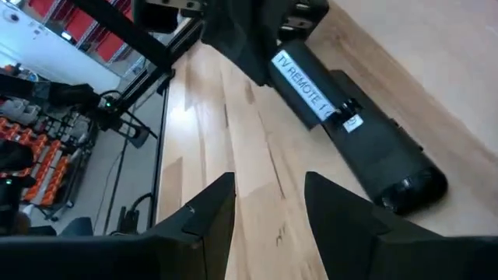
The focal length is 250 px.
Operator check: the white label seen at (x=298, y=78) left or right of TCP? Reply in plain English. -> For the white label seen at (x=298, y=78), it's right.
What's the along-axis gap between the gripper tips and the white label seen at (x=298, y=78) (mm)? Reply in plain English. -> That'd be 82 mm.
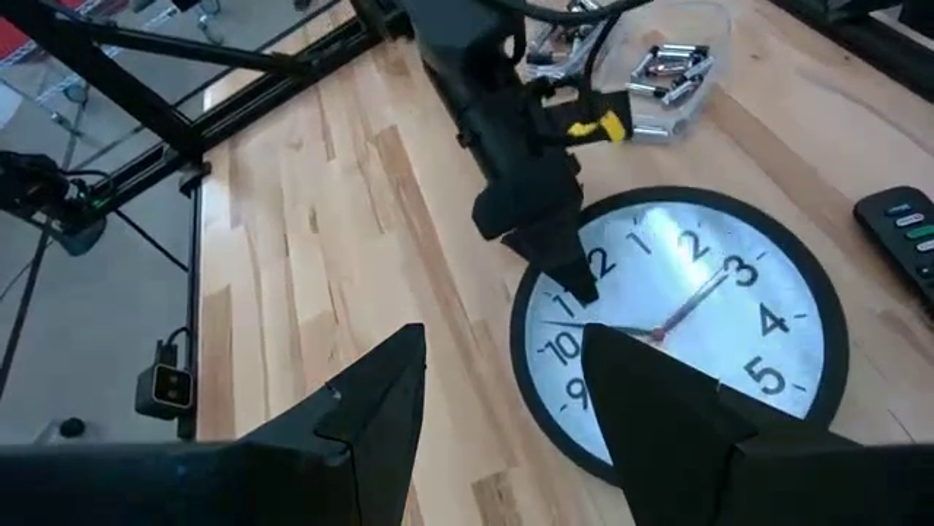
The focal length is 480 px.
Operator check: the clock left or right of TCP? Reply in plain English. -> For the clock, it's right.
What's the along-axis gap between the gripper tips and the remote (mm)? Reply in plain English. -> That'd be 217 mm.
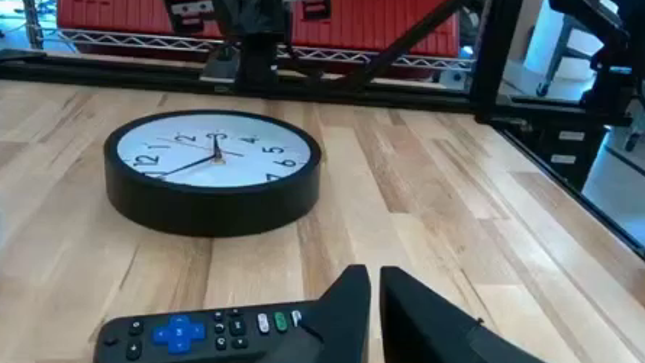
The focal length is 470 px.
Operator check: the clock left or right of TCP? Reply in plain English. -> For the clock, it's left.
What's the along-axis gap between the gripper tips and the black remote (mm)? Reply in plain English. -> That'd be 136 mm.
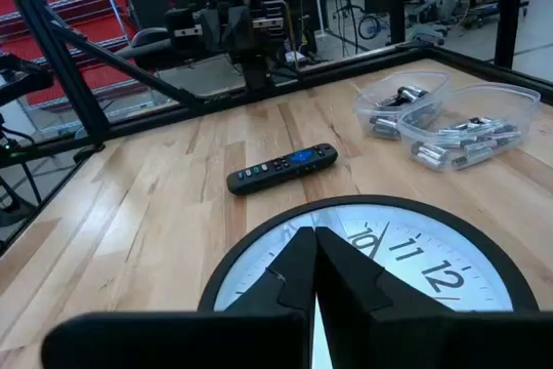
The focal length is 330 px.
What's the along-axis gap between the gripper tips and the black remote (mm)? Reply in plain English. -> That'd be 289 mm.
